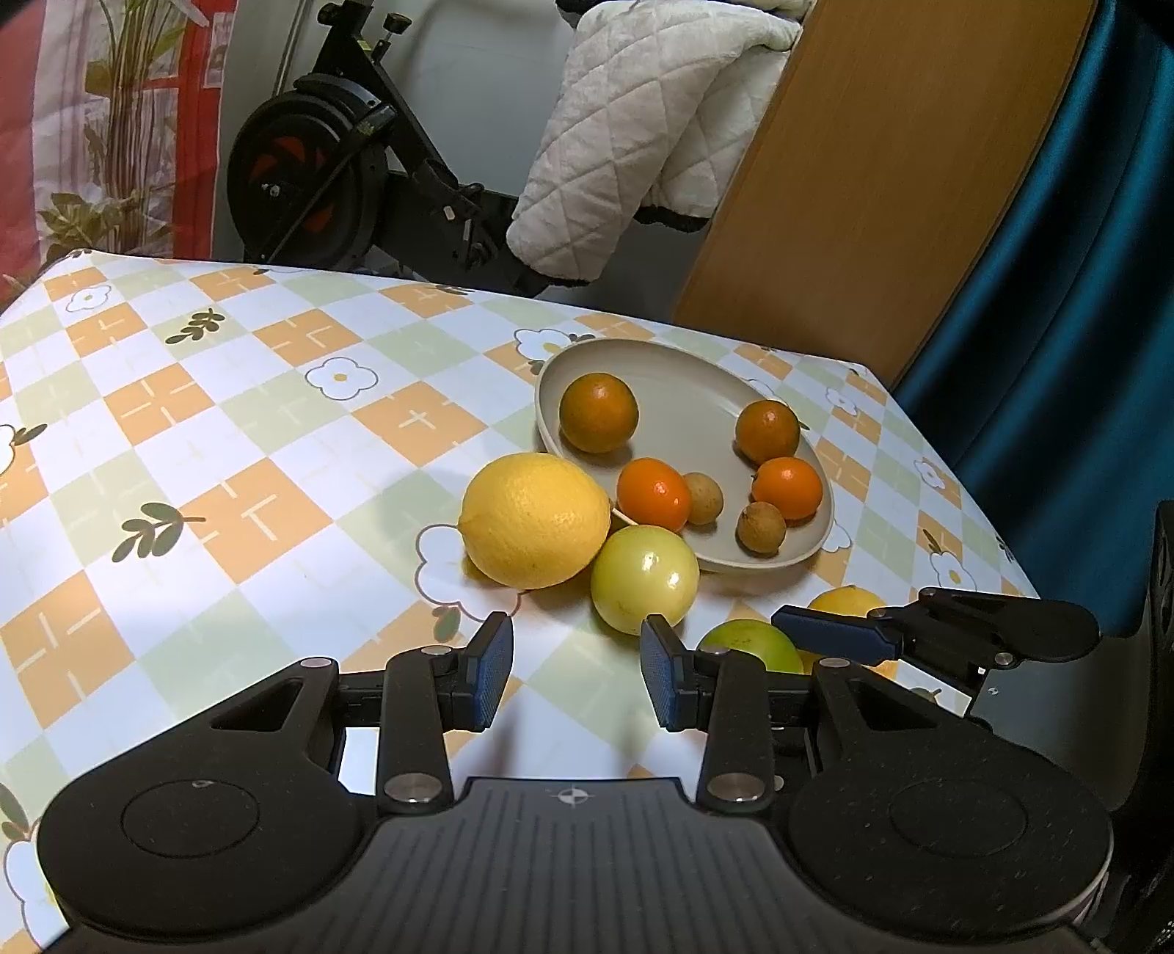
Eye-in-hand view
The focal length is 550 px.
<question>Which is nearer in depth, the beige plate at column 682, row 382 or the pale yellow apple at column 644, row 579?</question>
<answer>The pale yellow apple</answer>
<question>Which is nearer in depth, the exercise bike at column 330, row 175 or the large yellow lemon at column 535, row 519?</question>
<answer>The large yellow lemon</answer>
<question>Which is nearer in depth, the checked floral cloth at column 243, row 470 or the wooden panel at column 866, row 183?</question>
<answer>The checked floral cloth</answer>
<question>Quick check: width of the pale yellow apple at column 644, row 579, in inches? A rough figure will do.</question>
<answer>2 inches</answer>
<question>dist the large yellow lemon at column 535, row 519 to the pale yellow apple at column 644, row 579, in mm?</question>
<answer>50 millimetres</answer>
